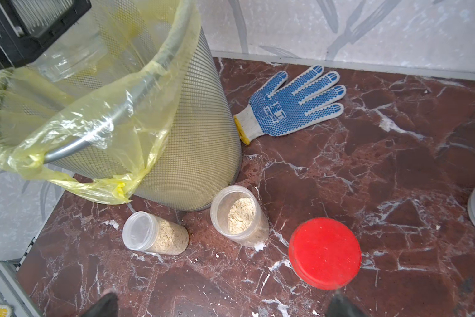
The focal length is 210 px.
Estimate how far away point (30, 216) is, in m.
0.61
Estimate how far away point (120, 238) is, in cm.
47.2
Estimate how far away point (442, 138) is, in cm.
32.8
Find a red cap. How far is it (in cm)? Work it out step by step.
Position in the image: (324, 250)
Opposite edges: (300, 277), (349, 229)
Apparent size = sqrt((349 - 300)^2 + (277 - 229)^2) = 69 px
Physical size ≈ 6.9 cm
Depth = focal length * physical size / apparent size = 210 * 6.9 / 69 = 21.0 cm
